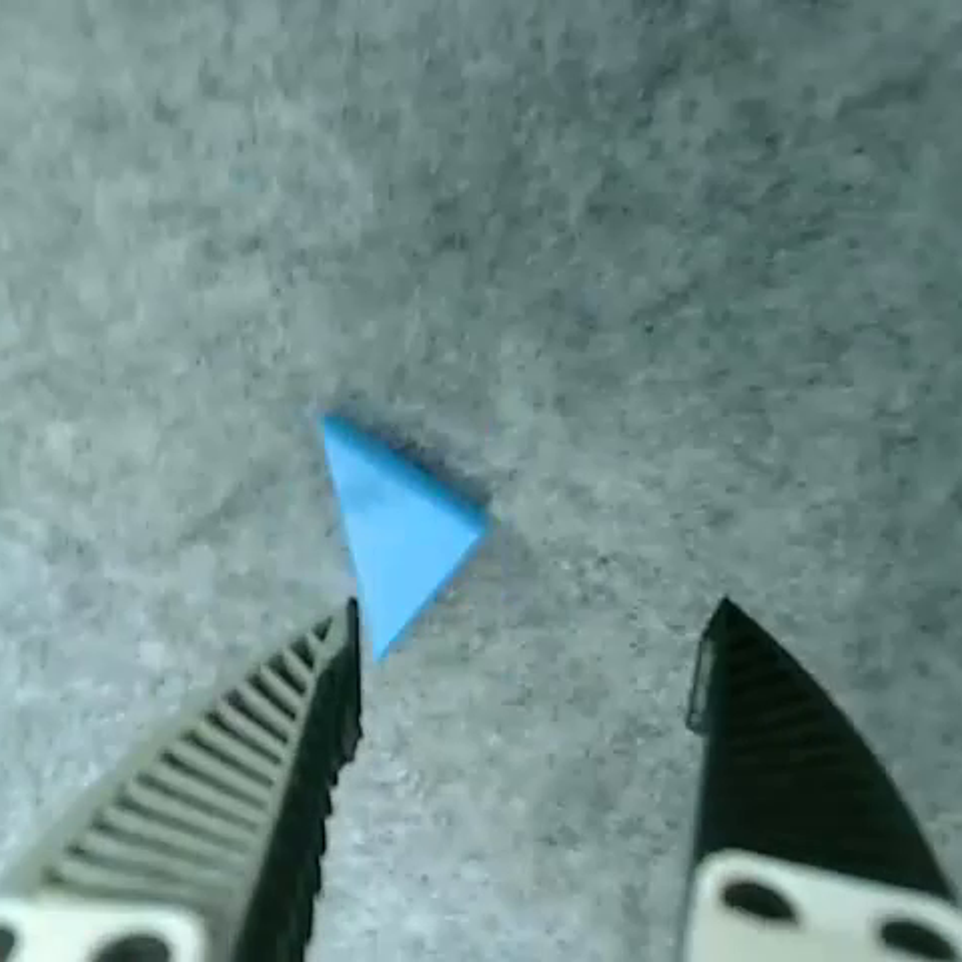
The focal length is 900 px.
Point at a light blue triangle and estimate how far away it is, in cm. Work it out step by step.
Location: (399, 526)
Edges: (346, 537), (482, 503)
Size in pixels = √((482 - 346)² + (537 - 503)²) = 140 px
Physical size ≈ 2.5 cm
Distance = focal length × physical size / size in pixels = 900 × 2.5 / 140 = 16.1 cm
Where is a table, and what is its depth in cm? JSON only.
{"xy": [828, 239], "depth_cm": 14.4}
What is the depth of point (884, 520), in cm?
16.1
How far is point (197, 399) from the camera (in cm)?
15.6
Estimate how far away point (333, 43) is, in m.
0.137
